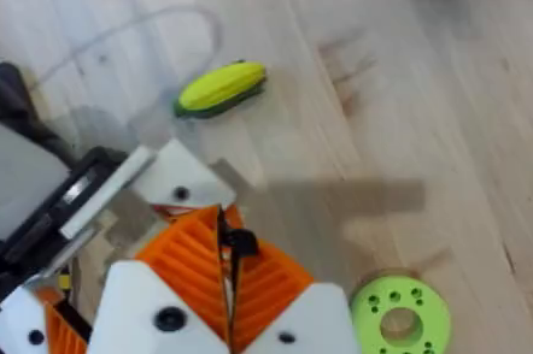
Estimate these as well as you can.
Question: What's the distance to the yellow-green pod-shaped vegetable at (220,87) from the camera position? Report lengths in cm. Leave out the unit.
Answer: 40.1

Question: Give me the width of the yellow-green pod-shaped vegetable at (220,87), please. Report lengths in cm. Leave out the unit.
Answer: 3.9

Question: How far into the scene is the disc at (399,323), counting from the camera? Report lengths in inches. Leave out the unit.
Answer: 16.5

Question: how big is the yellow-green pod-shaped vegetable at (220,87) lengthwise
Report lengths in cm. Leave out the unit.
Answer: 9.3

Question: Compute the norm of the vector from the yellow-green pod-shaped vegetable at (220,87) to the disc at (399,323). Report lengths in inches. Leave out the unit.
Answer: 11.0

